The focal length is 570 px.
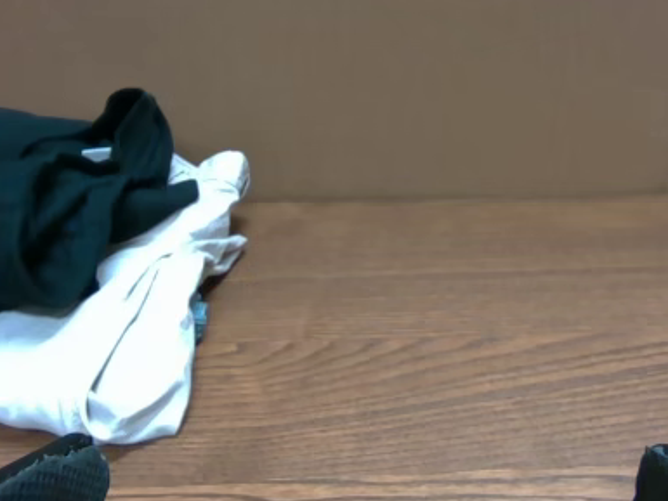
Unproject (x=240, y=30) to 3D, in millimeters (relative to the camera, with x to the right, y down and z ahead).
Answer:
(-85, -202, 528)

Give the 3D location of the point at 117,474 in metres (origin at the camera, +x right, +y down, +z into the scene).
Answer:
(-0.117, 0.121, 0.308)

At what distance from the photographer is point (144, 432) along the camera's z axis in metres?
0.320

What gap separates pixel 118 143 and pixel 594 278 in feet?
1.311

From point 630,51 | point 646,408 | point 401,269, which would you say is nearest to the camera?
point 646,408

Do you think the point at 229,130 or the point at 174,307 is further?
the point at 229,130

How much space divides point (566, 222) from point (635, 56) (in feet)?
0.566

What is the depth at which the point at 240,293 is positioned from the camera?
18.26 inches

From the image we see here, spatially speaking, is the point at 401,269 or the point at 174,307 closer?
the point at 174,307

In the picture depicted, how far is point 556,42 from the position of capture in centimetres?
52.4

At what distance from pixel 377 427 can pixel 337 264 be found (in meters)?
0.198

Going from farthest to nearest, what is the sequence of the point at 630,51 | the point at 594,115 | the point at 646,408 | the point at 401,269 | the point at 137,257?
the point at 594,115
the point at 630,51
the point at 401,269
the point at 137,257
the point at 646,408

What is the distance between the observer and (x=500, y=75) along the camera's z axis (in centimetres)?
54.3

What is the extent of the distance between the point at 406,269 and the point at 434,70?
0.660 feet

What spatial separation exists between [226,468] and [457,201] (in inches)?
15.76

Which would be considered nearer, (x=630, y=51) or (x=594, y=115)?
(x=630, y=51)

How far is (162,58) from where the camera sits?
1.787 feet

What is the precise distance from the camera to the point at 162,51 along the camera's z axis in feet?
1.777

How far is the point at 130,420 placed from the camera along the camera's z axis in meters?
0.311

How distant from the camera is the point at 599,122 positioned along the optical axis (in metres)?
0.566

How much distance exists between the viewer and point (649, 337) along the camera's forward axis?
38.8 cm

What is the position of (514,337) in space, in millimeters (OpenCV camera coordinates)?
(130, 62, 396)

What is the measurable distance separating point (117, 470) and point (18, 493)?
0.854 feet
